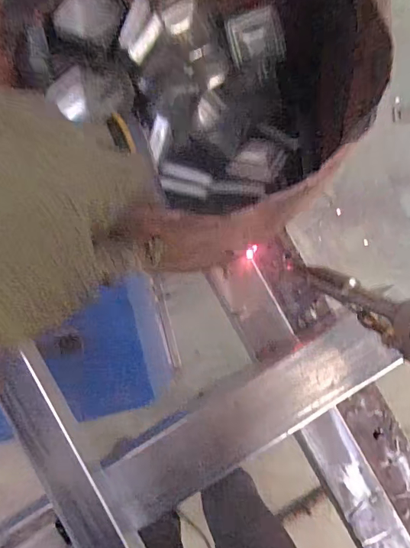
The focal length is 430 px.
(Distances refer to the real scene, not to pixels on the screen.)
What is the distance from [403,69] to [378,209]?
0.390m

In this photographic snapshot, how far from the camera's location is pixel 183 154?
1.098ft

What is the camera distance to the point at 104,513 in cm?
27.5

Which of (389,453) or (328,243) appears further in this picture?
(328,243)

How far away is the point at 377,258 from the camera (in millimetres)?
1141

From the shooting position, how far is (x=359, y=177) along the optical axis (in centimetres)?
115.4

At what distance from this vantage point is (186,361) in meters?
1.109

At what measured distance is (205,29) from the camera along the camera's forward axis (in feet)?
1.246

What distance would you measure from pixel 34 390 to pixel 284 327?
20.3cm

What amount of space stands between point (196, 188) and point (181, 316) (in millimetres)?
802

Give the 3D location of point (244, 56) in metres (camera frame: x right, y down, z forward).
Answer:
(0.033, -0.183, 0.370)

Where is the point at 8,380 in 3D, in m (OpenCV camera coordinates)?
(-0.128, 0.069, 0.276)

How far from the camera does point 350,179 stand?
115.5 centimetres

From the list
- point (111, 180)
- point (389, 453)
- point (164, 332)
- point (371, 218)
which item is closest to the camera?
point (111, 180)

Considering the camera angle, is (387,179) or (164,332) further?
(387,179)

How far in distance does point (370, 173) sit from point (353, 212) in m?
0.114

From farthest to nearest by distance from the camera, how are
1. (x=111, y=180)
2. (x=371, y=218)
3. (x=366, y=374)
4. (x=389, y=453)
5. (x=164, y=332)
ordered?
1. (x=371, y=218)
2. (x=164, y=332)
3. (x=389, y=453)
4. (x=366, y=374)
5. (x=111, y=180)

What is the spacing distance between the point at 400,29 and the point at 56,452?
1.324 metres

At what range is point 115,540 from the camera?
0.275 meters

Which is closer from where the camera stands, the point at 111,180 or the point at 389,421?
the point at 111,180

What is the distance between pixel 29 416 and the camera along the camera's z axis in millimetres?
276

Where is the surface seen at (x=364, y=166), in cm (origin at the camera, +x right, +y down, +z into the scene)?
(42.3, -28.3, 115.6)

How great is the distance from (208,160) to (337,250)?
2.920 ft
